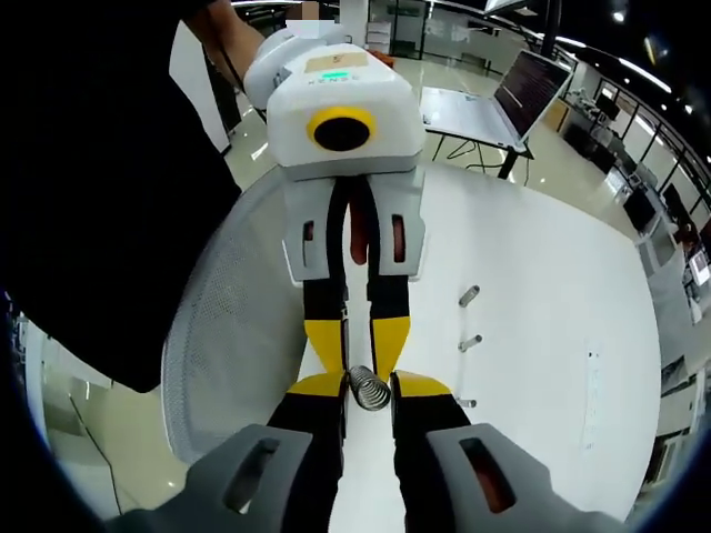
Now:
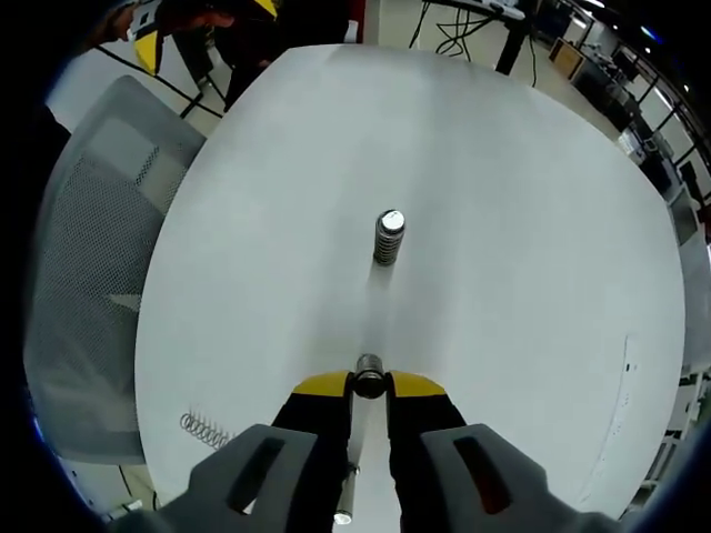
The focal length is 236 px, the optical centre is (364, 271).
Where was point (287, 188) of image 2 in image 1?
hidden
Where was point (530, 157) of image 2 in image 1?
[521, 247]
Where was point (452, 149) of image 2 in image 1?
[483, 250]
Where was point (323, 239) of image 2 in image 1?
[437, 296]
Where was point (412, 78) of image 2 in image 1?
[458, 198]
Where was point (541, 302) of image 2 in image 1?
[527, 320]
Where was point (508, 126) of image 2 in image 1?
[510, 229]
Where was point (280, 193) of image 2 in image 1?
hidden
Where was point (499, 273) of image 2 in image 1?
[507, 309]
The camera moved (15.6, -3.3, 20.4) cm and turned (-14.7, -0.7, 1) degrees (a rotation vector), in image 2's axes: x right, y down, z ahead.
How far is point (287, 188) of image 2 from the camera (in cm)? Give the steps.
In image 1: hidden, so can't triangulate
Depth ≈ 18.4 cm
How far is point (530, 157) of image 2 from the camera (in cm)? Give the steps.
In image 1: (521, 247)
Lens distortion: too large to triangulate
Depth ≈ 20.0 cm
